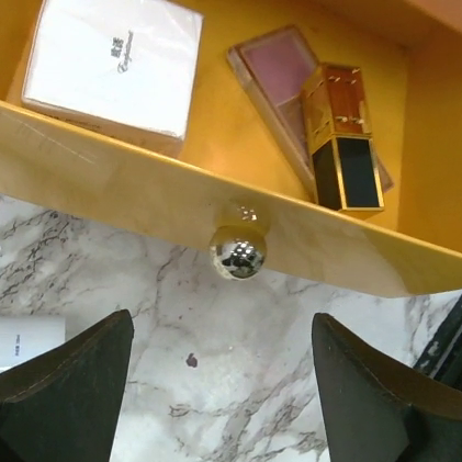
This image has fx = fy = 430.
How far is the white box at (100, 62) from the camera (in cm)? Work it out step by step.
Real size ~ 5.5 cm
Edge pixels: (32, 47), (193, 83)
Size in the image = sqrt((193 - 32)**2 + (83 - 47)**2) = 165 px
Depth = focal length * real size / size in the image = 430 * 5.5 / 165 = 14.3 cm
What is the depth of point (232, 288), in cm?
31.0
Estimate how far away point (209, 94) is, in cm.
21.6
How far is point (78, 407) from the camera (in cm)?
10.0
